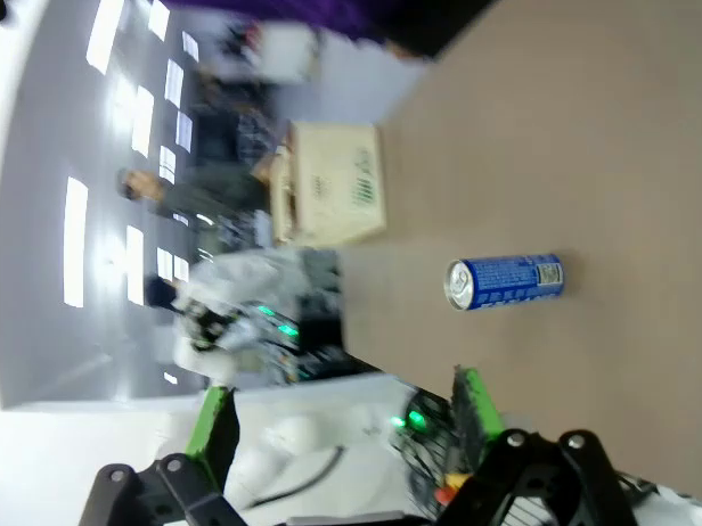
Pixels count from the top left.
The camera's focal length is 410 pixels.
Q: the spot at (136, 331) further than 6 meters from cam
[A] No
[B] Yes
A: A
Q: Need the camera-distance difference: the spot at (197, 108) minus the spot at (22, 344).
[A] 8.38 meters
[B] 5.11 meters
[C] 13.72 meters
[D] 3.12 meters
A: D
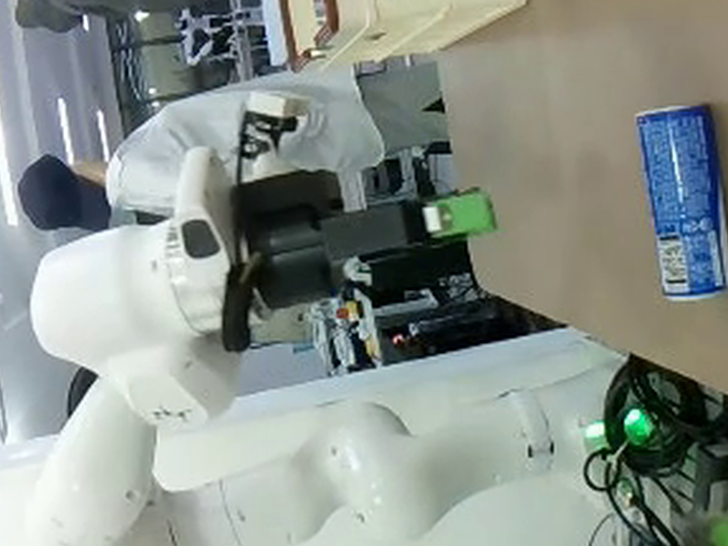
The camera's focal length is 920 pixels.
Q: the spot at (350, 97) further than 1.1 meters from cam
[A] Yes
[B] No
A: A
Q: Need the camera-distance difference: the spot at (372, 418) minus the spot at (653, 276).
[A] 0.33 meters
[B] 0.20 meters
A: A
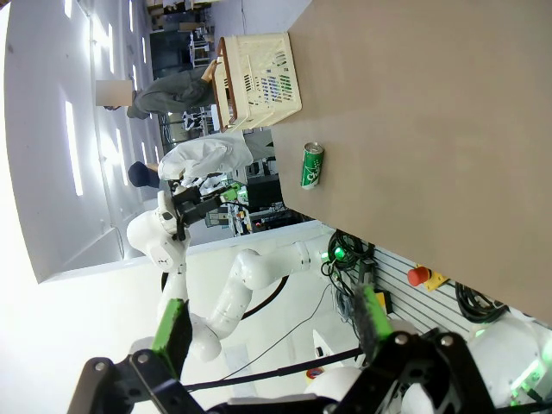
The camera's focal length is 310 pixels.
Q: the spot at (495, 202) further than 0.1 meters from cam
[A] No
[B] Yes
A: B
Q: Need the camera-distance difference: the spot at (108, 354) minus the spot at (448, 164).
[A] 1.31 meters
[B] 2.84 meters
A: A
